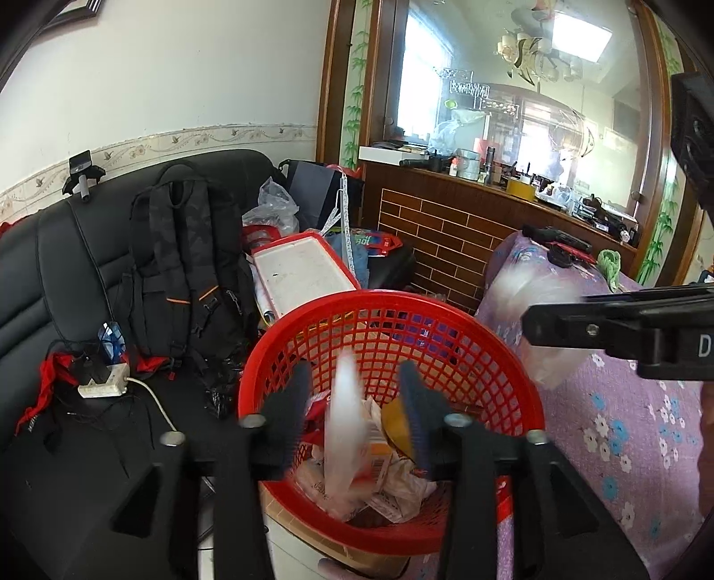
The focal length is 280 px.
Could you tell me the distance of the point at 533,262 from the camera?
1.538ft

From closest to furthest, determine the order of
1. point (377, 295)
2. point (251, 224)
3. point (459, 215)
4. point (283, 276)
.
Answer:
point (377, 295) < point (283, 276) < point (251, 224) < point (459, 215)

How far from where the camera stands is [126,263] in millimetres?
545

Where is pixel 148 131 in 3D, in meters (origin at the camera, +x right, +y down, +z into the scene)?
(-0.786, -0.630, 0.673)

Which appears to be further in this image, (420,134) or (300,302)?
(420,134)

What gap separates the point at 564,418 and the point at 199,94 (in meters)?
1.403

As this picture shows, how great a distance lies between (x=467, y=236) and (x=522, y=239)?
1.119 feet

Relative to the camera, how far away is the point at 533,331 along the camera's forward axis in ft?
0.347

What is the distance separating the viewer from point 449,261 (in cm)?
102.4

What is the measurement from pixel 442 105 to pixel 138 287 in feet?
4.348

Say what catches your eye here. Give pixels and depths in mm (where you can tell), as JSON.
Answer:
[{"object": "black backpack", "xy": [187, 267], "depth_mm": 558}, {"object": "brick-patterned counter", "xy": [446, 232], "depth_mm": 989}, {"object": "power strip", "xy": [103, 386]}, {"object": "red mesh basket", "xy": [393, 307]}, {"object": "black sofa", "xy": [53, 277]}, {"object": "red-rimmed white tray", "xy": [303, 272], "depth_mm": 728}]

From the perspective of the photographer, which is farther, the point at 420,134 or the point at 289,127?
the point at 289,127

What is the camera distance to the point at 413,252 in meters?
1.117

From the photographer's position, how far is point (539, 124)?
2.410 ft

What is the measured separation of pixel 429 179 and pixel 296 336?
3.097ft

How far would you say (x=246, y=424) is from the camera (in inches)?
2.90

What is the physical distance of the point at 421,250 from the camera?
1093 millimetres

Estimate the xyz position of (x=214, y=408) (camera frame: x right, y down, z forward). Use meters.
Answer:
(-0.301, 0.240, 0.497)
